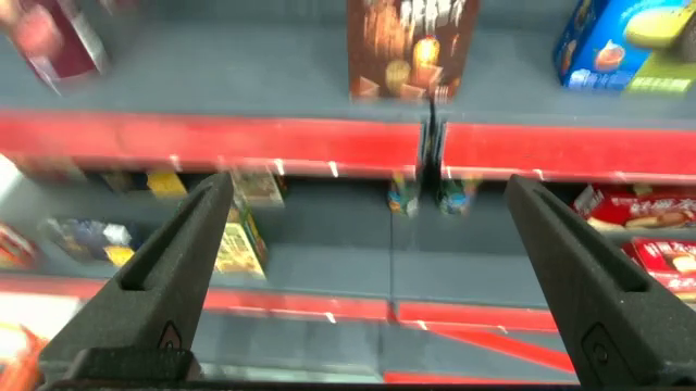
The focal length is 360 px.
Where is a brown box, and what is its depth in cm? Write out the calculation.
Location: (409, 34)
Endpoints: (348, 50), (467, 50)
Size in the image = 467 - 348 = 119 px
Physical size ≈ 9.4 cm
Depth = focal length * physical size / size in the image = 360 * 9.4 / 119 = 28.4 cm
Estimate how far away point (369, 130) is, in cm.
31.0
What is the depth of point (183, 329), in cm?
8.0
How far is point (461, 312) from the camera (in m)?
0.560
